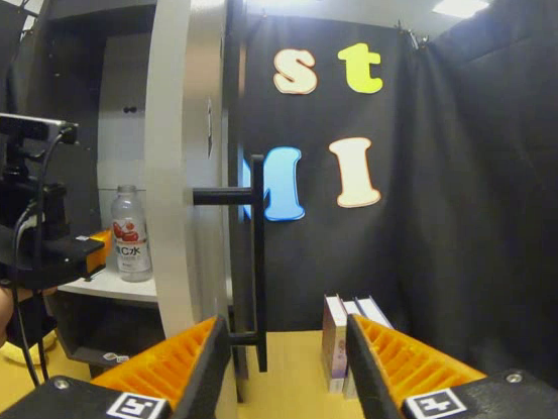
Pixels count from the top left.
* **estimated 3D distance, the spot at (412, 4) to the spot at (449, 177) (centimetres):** 129
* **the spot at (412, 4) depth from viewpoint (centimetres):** 140
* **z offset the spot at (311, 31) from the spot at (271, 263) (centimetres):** 17
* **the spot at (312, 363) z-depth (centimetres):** 73
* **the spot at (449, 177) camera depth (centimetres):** 102
